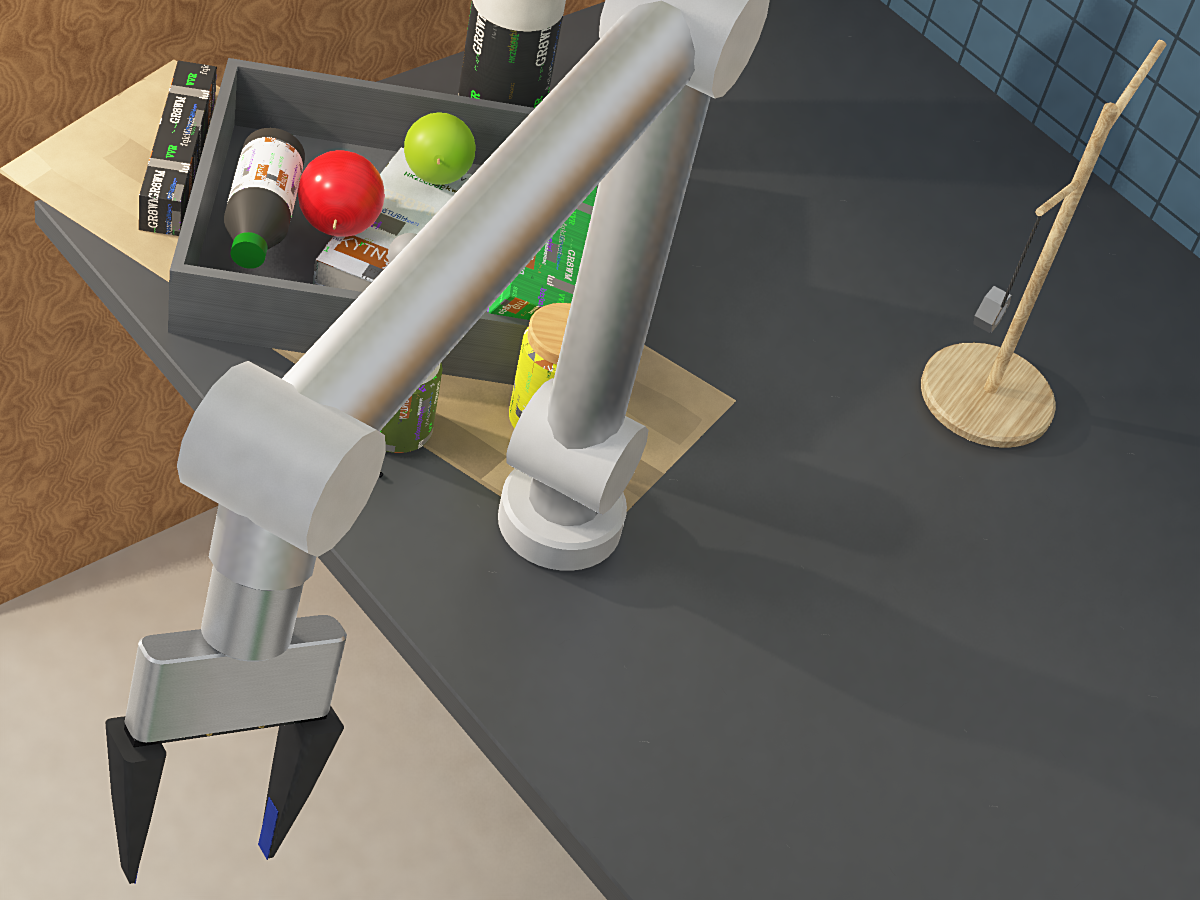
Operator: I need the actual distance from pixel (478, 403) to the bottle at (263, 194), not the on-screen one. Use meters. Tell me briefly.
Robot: Roughly 0.26 metres in a straight line.
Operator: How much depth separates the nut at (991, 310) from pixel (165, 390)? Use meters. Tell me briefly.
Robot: Estimated 0.93 metres.
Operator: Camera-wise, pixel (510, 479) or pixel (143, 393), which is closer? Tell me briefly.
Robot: Pixel (510, 479) sits closer.
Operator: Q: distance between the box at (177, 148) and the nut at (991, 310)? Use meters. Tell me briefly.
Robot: roughly 0.76 metres
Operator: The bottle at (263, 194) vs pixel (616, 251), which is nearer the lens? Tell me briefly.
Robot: The nearer one is pixel (616, 251).
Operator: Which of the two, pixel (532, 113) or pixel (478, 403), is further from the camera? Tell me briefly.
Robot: My answer is pixel (478, 403).
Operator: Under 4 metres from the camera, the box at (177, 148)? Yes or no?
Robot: yes
